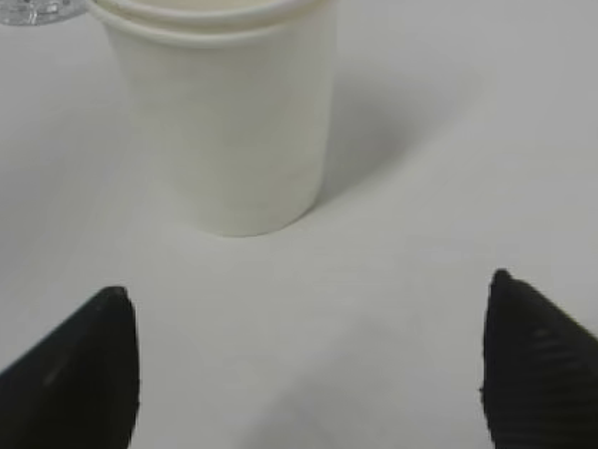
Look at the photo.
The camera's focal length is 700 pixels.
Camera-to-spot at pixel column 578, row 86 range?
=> roughly 27.6 cm
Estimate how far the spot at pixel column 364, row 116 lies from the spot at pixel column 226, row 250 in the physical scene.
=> roughly 8.2 cm
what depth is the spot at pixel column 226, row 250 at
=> roughly 23.6 cm
